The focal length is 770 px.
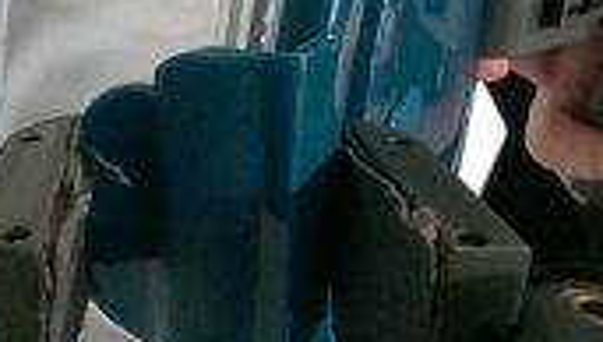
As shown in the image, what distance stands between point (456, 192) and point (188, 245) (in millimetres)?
33

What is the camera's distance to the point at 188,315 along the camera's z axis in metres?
0.102

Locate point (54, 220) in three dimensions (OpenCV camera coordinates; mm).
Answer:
(-27, 5, 80)

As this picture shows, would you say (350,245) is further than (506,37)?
No

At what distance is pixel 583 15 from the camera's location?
217 millimetres

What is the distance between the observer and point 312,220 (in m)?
0.099

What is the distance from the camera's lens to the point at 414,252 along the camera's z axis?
0.265ft

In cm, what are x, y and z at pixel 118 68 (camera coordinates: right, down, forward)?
(-6.0, -3.4, 24.5)

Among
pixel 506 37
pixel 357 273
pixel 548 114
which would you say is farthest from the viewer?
pixel 548 114

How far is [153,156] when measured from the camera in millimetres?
100

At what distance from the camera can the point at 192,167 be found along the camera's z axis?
0.313 ft

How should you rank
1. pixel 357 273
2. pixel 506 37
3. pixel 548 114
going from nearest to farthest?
pixel 357 273 < pixel 506 37 < pixel 548 114

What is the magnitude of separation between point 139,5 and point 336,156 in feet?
0.602

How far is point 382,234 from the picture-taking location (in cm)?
8.9

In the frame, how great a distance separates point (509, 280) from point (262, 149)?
0.102 ft

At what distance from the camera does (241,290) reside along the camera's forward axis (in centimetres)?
9.9

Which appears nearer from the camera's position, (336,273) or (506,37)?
(336,273)

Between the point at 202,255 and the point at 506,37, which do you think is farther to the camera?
the point at 506,37

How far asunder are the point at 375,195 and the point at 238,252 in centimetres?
1.9

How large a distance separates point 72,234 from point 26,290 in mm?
16

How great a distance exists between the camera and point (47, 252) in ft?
0.244

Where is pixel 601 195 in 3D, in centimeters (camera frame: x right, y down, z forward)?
(10.8, 0.9, 31.3)

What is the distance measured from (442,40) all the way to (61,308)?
134 millimetres
